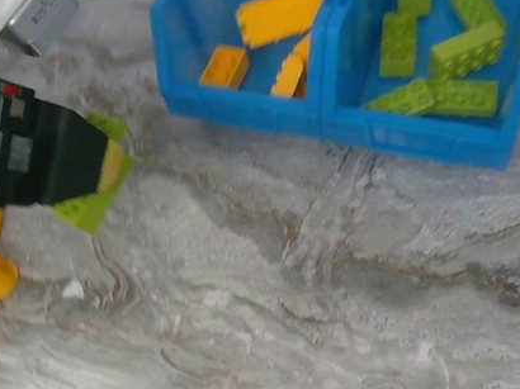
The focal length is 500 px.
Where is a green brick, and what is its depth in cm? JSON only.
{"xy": [473, 6], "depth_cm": 48.4}
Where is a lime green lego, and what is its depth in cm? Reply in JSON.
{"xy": [471, 51], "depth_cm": 44.3}
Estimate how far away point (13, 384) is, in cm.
40.9
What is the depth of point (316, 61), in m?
0.381
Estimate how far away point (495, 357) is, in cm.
35.8
